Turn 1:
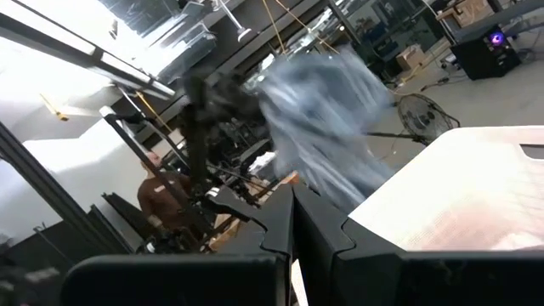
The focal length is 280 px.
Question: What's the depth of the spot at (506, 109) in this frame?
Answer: About 7.6 ft

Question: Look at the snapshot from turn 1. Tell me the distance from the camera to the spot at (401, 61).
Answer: About 15.0 ft

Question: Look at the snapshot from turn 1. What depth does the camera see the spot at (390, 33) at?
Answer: About 14.6 ft

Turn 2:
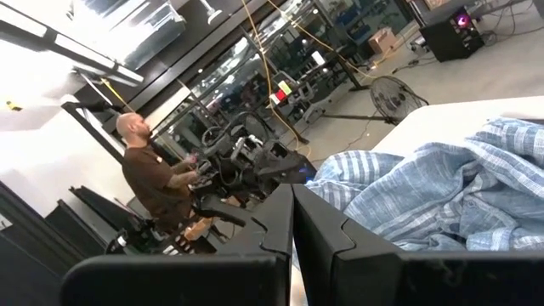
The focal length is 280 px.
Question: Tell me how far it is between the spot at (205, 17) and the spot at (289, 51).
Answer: About 4.8 ft

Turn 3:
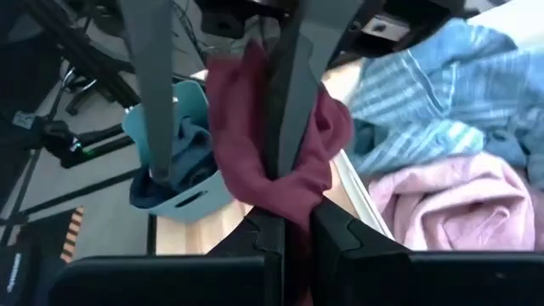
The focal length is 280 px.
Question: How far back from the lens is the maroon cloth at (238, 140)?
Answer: About 0.3 ft

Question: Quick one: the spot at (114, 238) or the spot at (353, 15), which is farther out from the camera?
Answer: The spot at (114, 238)

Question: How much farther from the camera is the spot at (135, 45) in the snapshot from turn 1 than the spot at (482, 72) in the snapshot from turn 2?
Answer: 2.5 ft

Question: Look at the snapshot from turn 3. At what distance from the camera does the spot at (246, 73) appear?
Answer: About 0.4 ft

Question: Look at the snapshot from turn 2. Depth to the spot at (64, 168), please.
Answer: About 11.5 ft

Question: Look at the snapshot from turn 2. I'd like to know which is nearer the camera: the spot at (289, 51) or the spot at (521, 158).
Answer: The spot at (521, 158)

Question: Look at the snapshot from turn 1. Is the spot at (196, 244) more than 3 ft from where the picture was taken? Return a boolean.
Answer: True

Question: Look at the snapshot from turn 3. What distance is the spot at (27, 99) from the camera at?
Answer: About 7.9 ft

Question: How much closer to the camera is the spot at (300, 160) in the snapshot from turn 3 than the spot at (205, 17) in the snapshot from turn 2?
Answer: 14.3 ft

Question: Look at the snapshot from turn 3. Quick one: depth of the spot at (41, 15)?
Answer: About 1.5 ft

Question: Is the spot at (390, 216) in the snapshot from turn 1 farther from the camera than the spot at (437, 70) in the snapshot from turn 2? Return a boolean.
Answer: False

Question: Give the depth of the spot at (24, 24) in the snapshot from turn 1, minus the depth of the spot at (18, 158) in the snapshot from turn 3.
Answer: -1.7 ft

